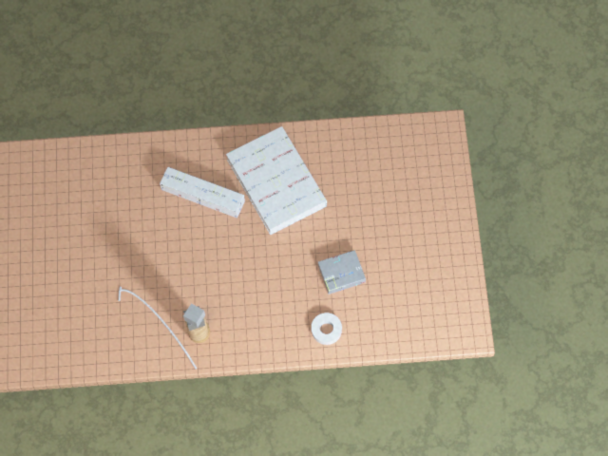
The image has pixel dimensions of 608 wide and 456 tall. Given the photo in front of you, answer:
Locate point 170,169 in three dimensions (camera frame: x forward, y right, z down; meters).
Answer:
(3.254, -0.310, -0.136)

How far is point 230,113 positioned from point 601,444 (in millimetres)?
1481

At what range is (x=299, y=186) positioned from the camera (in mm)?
3242

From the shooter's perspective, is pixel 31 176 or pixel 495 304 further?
pixel 495 304

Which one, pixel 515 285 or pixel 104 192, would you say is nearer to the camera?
pixel 104 192

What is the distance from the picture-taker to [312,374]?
13.144 feet

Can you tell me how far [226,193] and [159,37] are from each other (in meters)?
1.33

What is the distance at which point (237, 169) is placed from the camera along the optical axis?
10.693 ft

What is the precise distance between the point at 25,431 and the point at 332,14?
160.5 cm

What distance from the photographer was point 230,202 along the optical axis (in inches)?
126.85

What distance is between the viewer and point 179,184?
3240mm

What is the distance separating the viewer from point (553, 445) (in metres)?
3.92

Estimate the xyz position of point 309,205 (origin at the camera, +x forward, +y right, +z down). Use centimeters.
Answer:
(322.4, 1.2, -5.1)

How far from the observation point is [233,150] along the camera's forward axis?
3.28 m

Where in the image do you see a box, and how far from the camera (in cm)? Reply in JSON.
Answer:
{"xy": [341, 272], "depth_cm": 317.0}

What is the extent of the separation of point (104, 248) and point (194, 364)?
0.35 metres

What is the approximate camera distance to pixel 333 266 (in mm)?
3176
